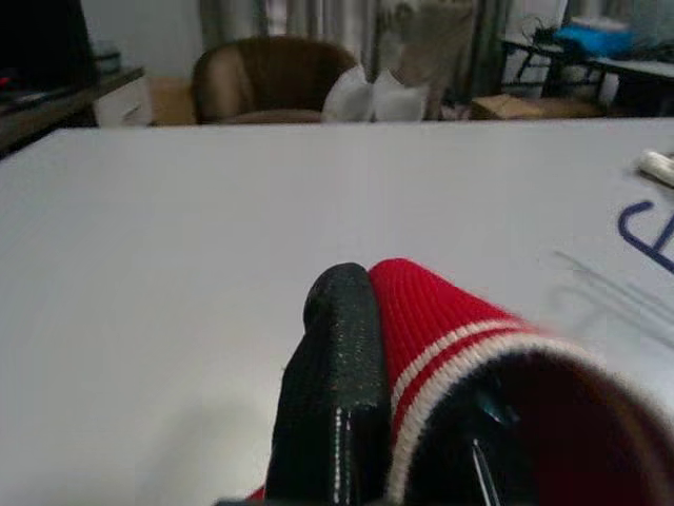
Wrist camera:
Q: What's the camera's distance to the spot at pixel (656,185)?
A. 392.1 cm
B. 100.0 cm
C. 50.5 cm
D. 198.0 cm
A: C
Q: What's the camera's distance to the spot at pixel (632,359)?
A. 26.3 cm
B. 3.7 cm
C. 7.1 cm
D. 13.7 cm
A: A
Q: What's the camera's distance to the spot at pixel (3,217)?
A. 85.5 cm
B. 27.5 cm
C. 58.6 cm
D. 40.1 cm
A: D
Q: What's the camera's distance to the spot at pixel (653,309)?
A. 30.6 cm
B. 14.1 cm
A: A
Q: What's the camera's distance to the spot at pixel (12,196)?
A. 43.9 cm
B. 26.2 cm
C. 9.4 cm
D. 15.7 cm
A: A
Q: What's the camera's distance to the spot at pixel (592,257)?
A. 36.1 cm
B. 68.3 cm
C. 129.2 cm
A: A
